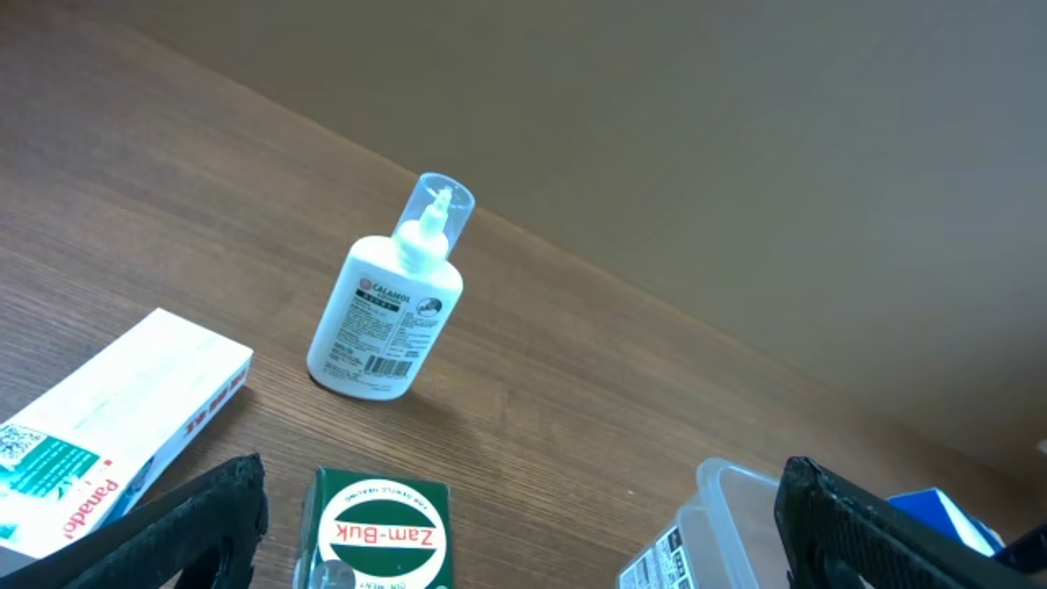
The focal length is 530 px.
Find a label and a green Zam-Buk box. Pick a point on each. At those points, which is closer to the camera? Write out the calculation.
Label: at (395, 319), depth ~ 28.1 cm
Green Zam-Buk box: at (377, 517), depth ~ 23.5 cm
Depths: 23.5 < 28.1
Closer to the camera: green Zam-Buk box
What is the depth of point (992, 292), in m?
0.653
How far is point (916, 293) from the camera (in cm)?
65.8
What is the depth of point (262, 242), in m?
0.379
